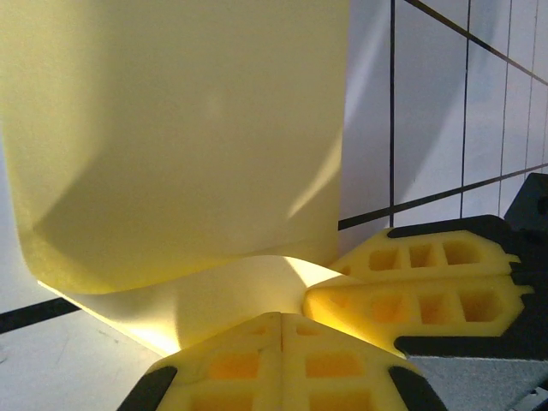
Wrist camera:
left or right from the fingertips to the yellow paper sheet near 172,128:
Left.
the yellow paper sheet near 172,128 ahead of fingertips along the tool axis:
0.6in.
